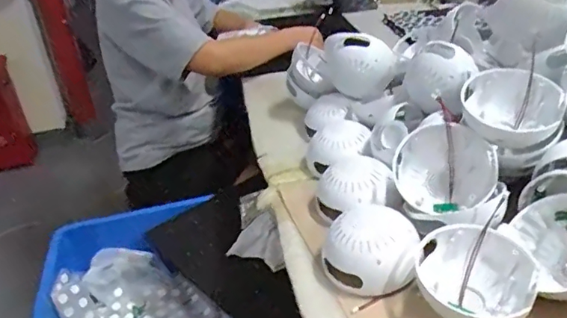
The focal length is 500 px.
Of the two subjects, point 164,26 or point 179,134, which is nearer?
point 164,26

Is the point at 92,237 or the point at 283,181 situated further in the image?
the point at 92,237

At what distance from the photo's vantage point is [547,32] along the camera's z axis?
25.89 inches

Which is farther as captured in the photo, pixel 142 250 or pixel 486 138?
pixel 142 250

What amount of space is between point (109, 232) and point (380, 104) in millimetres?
640

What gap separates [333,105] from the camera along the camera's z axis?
81.8cm

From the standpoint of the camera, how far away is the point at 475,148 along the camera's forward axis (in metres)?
0.589

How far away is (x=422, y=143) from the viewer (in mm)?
605

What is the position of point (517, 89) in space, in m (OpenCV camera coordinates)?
(0.287, -0.085, 0.613)

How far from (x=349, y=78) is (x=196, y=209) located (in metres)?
0.491

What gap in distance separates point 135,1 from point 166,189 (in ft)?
1.676

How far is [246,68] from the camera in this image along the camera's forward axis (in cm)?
102.6

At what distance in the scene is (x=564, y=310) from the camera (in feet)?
1.658

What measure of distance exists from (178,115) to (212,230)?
0.930ft

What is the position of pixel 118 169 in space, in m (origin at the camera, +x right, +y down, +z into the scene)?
(-0.396, 0.026, 1.201)

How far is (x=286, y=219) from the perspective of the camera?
26.82 inches

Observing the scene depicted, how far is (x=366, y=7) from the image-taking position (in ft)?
4.736

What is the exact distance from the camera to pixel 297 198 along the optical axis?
70.4cm

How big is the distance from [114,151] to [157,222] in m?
0.220

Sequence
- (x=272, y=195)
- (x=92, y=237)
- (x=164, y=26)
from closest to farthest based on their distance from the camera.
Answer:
(x=272, y=195) < (x=164, y=26) < (x=92, y=237)

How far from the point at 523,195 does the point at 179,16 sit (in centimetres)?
90.3

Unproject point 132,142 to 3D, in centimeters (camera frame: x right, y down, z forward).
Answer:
(-34.5, -3.8, 113.9)

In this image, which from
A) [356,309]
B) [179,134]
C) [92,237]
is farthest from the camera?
[179,134]
